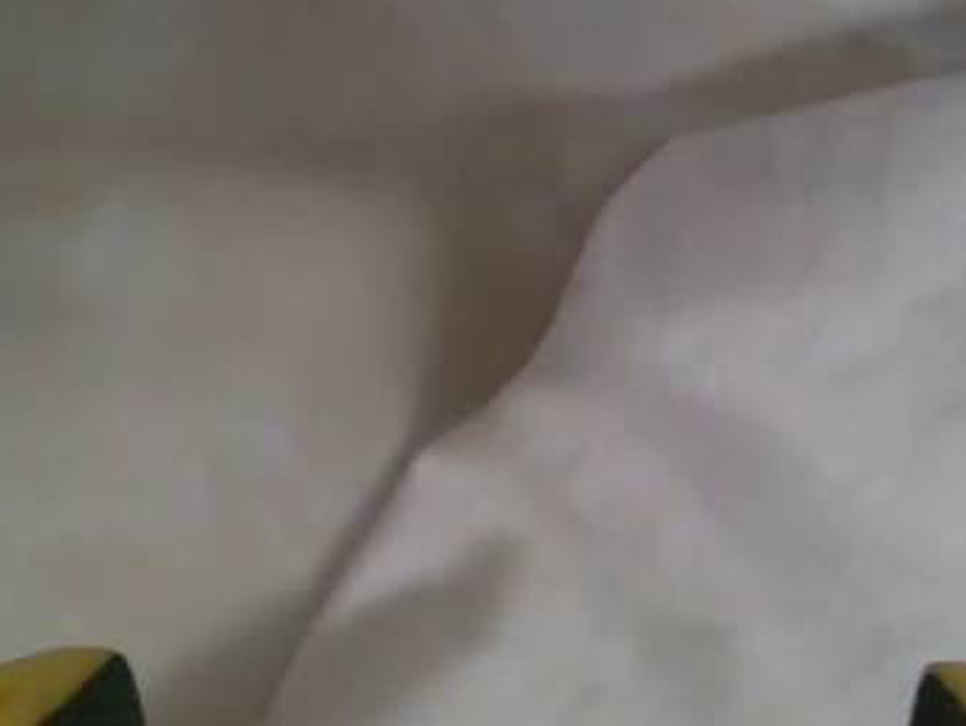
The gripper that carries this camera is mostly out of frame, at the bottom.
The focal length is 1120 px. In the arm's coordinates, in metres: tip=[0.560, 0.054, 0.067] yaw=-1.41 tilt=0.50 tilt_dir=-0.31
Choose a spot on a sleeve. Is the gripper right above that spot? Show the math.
Sleeve: pixel (902, 326)
Spot straight below the gripper: (436, 575)
Error right in the picture ≈ 0.064 m
Error up in the picture ≈ 0.031 m
Picture right, in the arm's axes = (cos(yaw), sin(yaw)) = (cos(-1.41), sin(-1.41)) = (0.160, -0.987)
Picture up, in the arm's axes = (-sin(yaw), cos(yaw)) = (0.987, 0.160)
Move = error right × picture right + error up × picture up = 0.064 × (0.160, -0.987) + 0.031 × (0.987, 0.160) = (0.041, -0.058) m
Goal = tip + move = (0.560, 0.054) + (0.041, -0.058) = (0.601, -0.004) m
Length of the move = √(0.041² + (-0.058)²) = 0.071 m
Lined up (within 0.02 m)? 0.071 ≥ 0.02, so no
